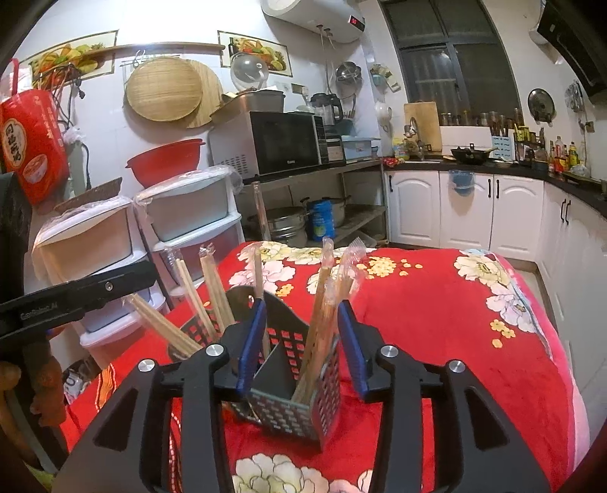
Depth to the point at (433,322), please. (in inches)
12.4 in

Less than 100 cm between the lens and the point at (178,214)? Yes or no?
Yes

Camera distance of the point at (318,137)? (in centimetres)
105.4 cm

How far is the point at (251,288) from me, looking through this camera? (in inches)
8.6 in

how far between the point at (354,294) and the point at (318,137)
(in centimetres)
90.1 cm

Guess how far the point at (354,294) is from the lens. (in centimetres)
41.3 cm

